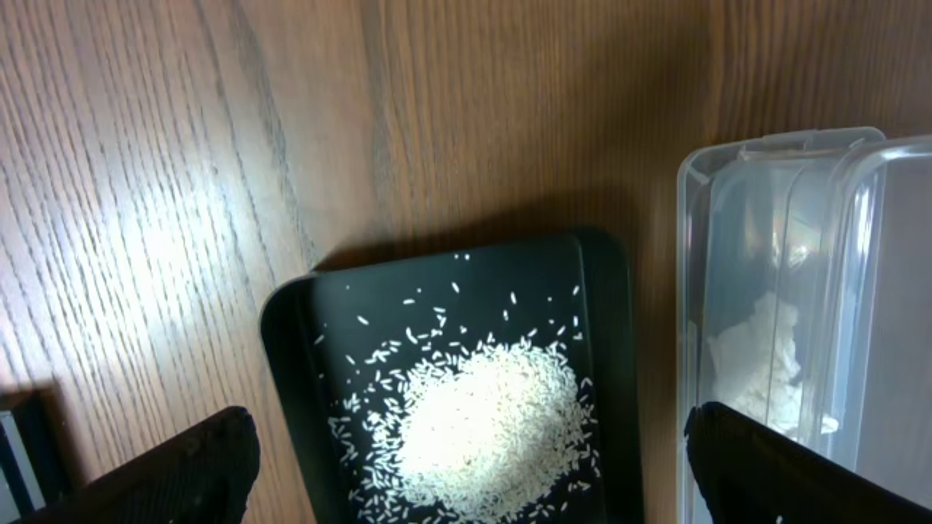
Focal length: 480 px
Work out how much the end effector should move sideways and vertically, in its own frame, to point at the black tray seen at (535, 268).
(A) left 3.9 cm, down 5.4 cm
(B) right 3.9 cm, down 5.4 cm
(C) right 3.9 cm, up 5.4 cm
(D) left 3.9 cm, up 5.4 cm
B
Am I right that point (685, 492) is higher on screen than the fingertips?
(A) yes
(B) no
B
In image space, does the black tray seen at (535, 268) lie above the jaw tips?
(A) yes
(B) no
A
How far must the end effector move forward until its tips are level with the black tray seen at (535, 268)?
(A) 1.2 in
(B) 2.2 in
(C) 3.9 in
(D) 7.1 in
D
